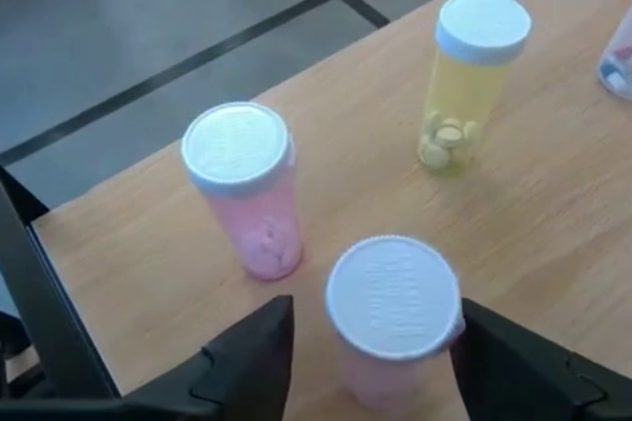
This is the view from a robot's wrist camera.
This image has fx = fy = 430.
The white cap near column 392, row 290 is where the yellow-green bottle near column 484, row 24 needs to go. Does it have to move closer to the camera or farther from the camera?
closer
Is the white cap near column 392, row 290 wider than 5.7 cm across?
no
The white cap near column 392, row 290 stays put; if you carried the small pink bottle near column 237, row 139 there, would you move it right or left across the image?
right
